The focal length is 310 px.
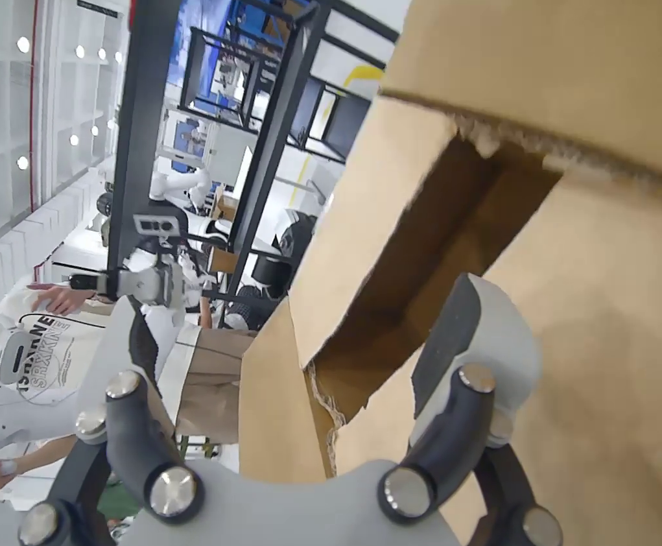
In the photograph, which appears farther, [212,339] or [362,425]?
[212,339]

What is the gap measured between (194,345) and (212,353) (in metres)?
0.057

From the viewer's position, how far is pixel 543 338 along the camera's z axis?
12.6 centimetres

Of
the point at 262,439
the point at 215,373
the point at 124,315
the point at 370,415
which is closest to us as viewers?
the point at 124,315

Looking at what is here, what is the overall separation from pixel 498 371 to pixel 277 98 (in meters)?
0.918

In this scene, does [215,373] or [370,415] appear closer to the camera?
[370,415]

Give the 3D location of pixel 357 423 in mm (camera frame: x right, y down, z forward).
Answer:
(18, 107, 221)

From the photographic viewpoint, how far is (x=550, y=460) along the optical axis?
4.52 inches

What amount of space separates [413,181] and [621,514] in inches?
6.82

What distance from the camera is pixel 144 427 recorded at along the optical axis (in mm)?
67

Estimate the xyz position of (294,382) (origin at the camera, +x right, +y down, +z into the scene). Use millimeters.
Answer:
(-36, 108, 300)

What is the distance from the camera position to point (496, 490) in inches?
3.08

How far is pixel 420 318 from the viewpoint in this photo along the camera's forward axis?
1.251 ft

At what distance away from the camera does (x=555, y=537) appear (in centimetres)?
6.6

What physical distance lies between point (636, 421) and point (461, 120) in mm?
152

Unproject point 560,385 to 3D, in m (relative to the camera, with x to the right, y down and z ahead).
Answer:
(0.083, 0.042, 0.118)

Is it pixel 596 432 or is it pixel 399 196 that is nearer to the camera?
pixel 596 432

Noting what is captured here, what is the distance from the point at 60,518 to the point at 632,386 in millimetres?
155

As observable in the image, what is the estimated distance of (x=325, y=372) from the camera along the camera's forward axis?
0.958 feet

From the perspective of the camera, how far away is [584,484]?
10.4cm

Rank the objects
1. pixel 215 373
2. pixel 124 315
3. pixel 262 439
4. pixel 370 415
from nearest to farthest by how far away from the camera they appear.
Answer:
pixel 124 315, pixel 370 415, pixel 262 439, pixel 215 373

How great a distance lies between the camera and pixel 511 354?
8.2 cm
